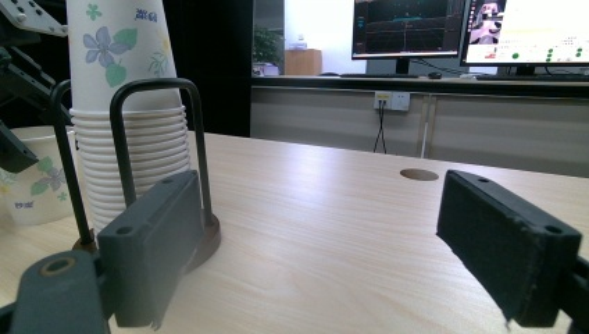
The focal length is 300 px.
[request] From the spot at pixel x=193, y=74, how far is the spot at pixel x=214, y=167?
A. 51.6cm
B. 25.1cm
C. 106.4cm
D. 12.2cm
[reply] C. 106.4cm
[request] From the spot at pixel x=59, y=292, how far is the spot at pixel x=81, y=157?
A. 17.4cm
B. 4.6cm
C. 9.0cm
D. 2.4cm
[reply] A. 17.4cm
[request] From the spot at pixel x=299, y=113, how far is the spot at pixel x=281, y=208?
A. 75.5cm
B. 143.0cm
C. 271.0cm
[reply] B. 143.0cm
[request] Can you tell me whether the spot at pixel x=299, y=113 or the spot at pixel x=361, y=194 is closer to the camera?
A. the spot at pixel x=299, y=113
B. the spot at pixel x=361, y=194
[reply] B. the spot at pixel x=361, y=194
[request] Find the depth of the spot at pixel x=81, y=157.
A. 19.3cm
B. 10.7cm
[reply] A. 19.3cm
